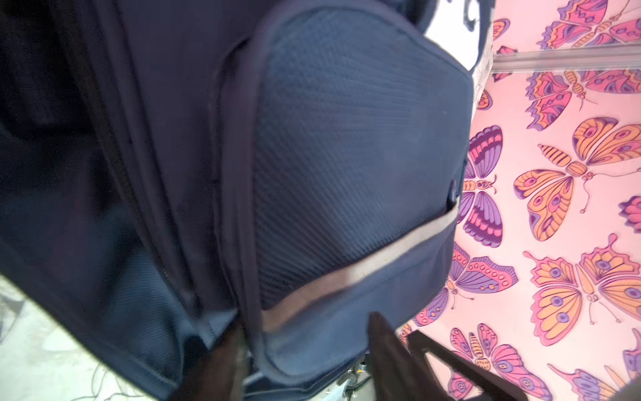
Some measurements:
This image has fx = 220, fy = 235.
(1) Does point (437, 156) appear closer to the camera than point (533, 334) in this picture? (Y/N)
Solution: Y.
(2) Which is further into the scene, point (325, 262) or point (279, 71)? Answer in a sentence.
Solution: Point (325, 262) is more distant.
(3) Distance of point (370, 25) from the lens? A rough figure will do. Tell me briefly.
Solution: Close to 75 mm.
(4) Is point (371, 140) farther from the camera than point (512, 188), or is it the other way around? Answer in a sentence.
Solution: The more distant is point (512, 188).
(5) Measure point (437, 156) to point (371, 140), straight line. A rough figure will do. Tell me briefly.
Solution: Around 77 mm.
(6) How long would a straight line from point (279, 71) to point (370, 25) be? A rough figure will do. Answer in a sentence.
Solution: It comes to 38 mm.
